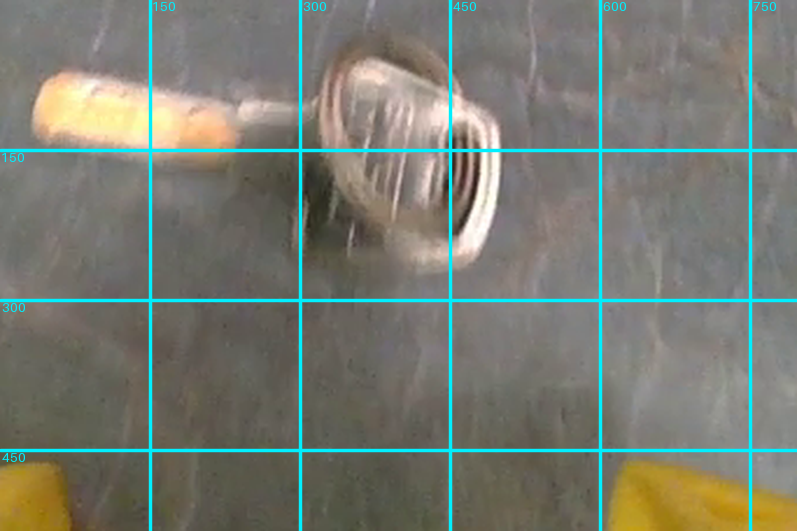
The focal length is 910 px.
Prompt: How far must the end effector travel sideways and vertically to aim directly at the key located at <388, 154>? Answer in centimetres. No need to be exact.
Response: right: 1 cm / up: 3 cm

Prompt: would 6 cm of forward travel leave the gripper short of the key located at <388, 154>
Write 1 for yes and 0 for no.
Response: 0

